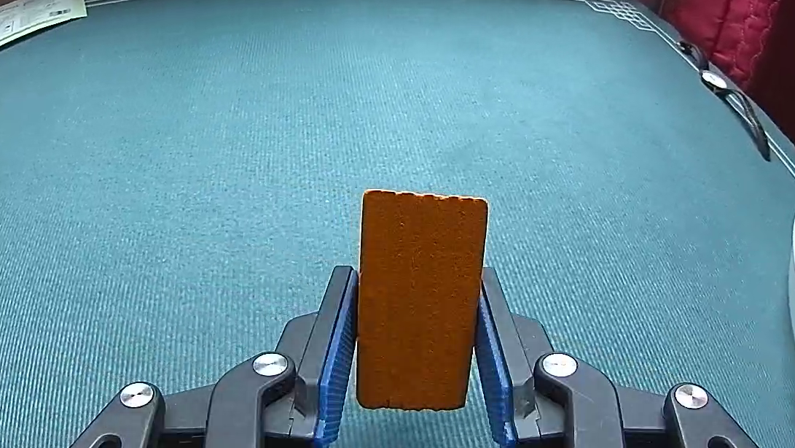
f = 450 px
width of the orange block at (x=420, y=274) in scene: 3 cm
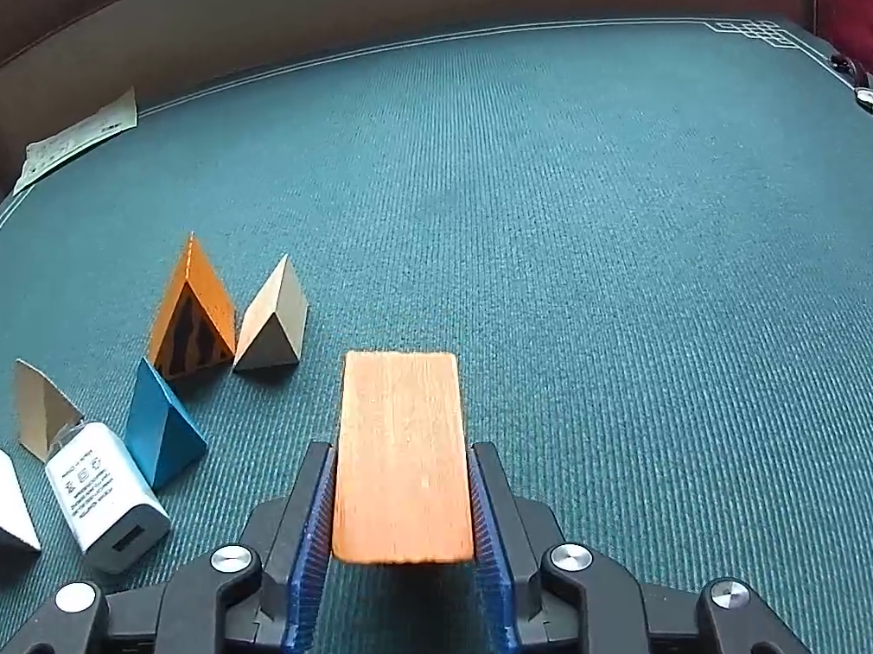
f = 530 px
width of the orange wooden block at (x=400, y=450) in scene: 3 cm
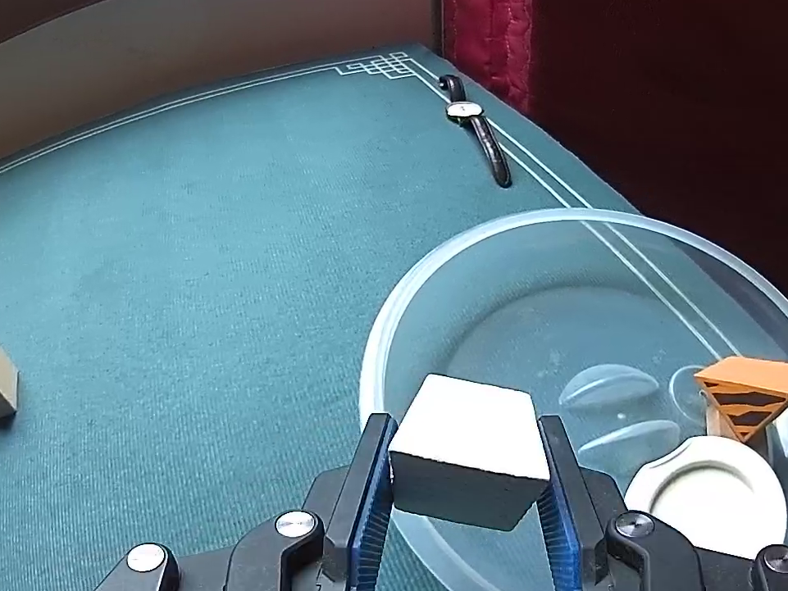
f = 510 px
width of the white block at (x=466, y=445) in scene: 3 cm
